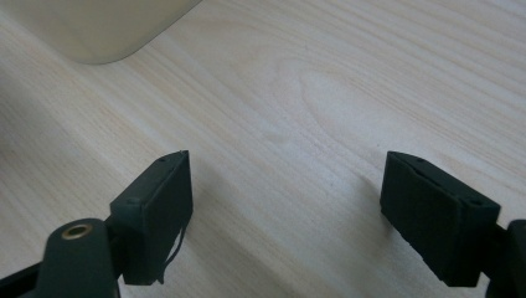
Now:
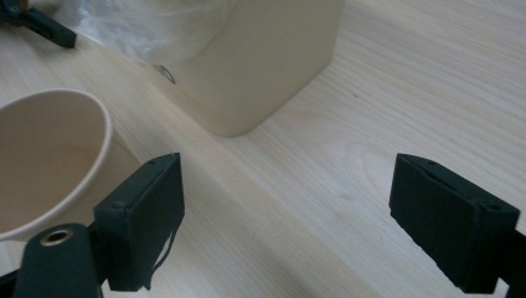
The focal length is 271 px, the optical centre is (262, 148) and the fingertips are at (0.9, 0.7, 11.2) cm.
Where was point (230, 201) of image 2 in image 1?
[92, 160]
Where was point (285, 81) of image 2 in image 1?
out of view
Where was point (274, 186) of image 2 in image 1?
[165, 132]
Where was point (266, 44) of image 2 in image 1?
out of view
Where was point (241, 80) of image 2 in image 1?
out of view
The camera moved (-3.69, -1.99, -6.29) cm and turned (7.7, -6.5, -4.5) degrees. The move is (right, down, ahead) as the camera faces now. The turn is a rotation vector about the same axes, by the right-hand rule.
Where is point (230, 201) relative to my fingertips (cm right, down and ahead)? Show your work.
Same point in image 1: (92, 160)
Lens distortion: small
With the camera's turn undone = (92, 160) rotated by (-7.7, 6.5, 4.5) degrees = (129, 183)
Parallax in x = 129 - 230 = -101 px
Pixels from centre = 129 - 262 = -133 px
Depth = (focal length · move right - pixels from centre · move ahead) / parallax = (271 · (-3.69) - (-133) · (-6.29)) / (-101) = (-999.99 - 836.57) / (-101) = -1836.56 / (-101) = 18.2 cm
Right of the camera = (x - centre x) · depth / focal length = (230 - 262) · 18.2 / 271 = -2.1 cm
Down from the camera = (y - centre y) · depth / focal length = (201 - 148) · 18.2 / 271 = 3.6 cm
From the fingertips = (right, down, depth) - fingertips = (-2.1, 3.6, 18.2) - (0.9, 0.7, 11.2) = (-3.0, 2.9, 7.0) cm
Between the fingers? no
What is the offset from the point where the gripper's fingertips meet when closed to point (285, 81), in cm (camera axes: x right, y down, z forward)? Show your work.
Same point in image 1: out of view, so can't triangulate
Depth by eye ≈ 20.0 cm
Right of the camera = (x - centre x) · depth / focal length = (285 - 262) · 20.0 / 271 = 1.7 cm
Down from the camera = (y - centre y) · depth / focal length = (81 - 148) · 20.0 / 271 = -4.9 cm
From the fingertips = (right, down, depth) - fingertips = (1.7, -4.9, 20.0) - (0.9, 0.7, 11.2) = (0.8, -5.6, 8.8) cm
Between the fingers? no
